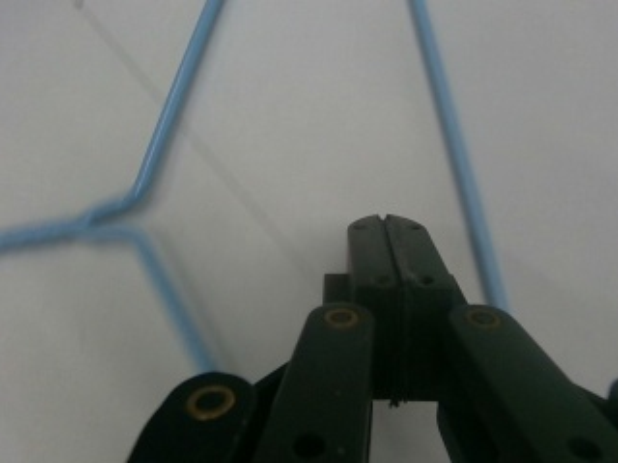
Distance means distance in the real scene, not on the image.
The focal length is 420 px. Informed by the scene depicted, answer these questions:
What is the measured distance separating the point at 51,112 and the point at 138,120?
0.109 ft

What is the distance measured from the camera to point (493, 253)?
0.118m

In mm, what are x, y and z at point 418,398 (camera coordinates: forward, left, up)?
(74, -20, -30)

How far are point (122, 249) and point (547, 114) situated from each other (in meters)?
0.140

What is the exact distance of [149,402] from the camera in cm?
12.4

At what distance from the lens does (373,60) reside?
14.0cm

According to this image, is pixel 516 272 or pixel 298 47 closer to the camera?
pixel 516 272

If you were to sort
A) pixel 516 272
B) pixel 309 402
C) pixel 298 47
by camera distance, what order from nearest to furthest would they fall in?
pixel 309 402
pixel 516 272
pixel 298 47

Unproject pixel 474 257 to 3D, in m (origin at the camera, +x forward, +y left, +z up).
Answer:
(0.119, -0.048, -0.008)

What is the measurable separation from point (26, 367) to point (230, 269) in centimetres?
6.8

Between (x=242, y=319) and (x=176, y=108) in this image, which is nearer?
(x=242, y=319)

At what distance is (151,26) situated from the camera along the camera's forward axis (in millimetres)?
158

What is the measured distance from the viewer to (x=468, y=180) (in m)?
0.124

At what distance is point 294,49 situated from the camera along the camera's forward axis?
0.480 feet

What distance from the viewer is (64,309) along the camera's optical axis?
0.445 feet

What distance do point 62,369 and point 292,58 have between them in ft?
0.400

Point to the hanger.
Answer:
(458, 153)

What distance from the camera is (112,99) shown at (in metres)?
0.153
